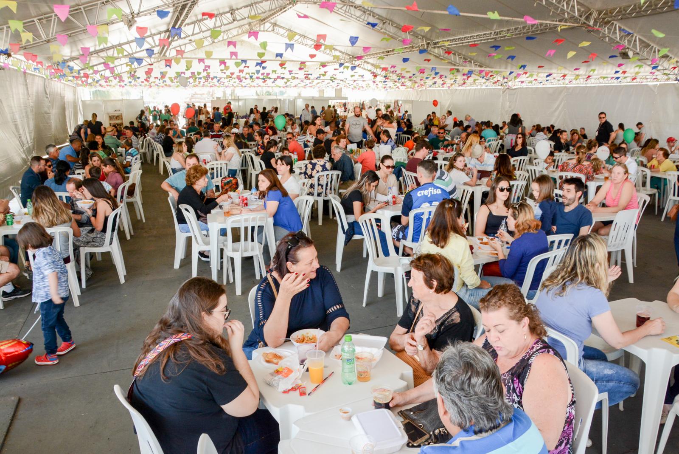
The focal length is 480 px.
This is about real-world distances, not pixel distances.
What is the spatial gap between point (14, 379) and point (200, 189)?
8.37 ft

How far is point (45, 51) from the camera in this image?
11430mm

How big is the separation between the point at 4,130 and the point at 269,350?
925 cm

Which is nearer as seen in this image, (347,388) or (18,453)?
(347,388)

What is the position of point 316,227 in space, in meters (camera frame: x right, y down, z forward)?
(-0.34, 0.01, 7.10)

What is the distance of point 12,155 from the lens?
9.36 metres

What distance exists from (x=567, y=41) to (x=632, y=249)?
908cm

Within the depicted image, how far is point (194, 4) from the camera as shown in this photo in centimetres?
1280

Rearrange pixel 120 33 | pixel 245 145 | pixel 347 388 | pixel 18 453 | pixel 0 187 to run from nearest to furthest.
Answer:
pixel 347 388 → pixel 18 453 → pixel 0 187 → pixel 245 145 → pixel 120 33

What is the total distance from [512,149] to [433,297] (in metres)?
7.90

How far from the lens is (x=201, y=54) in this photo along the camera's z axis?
2430 cm

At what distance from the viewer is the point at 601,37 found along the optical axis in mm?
11469

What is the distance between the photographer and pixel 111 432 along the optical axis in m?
2.67

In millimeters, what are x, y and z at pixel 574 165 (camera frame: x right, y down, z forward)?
(3650, -950, 7391)

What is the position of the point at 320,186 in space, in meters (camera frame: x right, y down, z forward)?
(-0.29, -0.61, 7.13)

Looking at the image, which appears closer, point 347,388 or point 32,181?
point 347,388

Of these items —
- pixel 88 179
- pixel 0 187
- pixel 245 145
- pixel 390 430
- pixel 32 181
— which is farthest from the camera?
pixel 245 145

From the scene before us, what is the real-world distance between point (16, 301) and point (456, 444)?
459 cm

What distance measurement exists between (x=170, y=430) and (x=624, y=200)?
503cm

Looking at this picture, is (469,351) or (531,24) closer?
(469,351)

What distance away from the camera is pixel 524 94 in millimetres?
17766

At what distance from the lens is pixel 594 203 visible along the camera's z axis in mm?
5289

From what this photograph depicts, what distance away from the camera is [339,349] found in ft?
7.23
